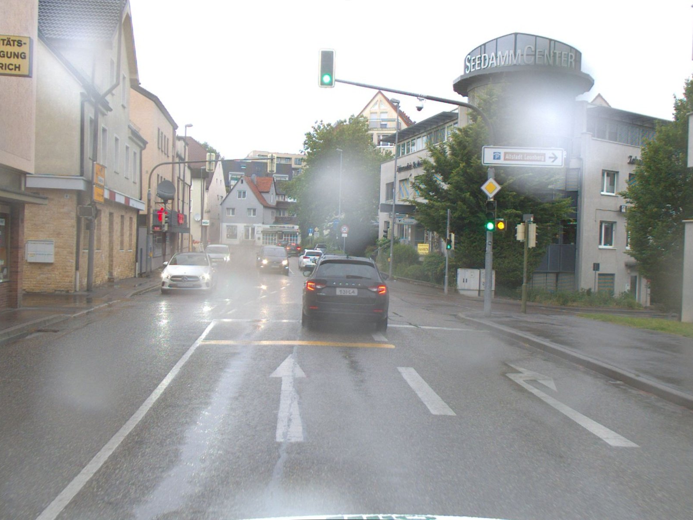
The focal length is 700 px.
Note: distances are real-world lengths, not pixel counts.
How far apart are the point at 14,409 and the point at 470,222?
33540mm

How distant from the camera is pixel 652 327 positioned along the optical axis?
1592cm

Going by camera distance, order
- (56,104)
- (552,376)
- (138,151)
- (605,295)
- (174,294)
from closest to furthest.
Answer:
1. (552,376)
2. (56,104)
3. (174,294)
4. (138,151)
5. (605,295)

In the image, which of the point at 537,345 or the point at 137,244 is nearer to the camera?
the point at 537,345

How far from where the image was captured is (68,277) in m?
22.6

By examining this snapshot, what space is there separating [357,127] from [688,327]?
56127 millimetres

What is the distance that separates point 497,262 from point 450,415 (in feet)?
107

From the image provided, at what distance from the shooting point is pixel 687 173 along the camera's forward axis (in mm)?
24533

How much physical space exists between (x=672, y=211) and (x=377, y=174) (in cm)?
4403

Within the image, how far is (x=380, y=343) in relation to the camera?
12.8 meters

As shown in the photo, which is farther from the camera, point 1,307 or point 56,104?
point 56,104

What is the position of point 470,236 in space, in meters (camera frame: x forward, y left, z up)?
(38.75, -6.85, 1.23)

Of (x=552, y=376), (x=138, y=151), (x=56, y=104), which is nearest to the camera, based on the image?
(x=552, y=376)

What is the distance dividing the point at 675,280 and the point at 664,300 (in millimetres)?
1014

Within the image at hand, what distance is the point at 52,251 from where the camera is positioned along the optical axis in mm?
22406

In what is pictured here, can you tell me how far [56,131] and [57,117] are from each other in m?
0.45

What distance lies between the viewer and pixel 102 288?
25.0 m

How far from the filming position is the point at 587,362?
10.8 meters

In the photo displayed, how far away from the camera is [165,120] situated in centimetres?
4582

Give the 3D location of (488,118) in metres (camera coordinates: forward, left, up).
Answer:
(37.92, -7.70, 7.29)

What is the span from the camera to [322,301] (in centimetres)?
1326

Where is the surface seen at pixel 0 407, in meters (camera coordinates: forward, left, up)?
(6.93, 3.43, -1.40)

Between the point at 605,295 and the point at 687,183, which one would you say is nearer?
the point at 687,183
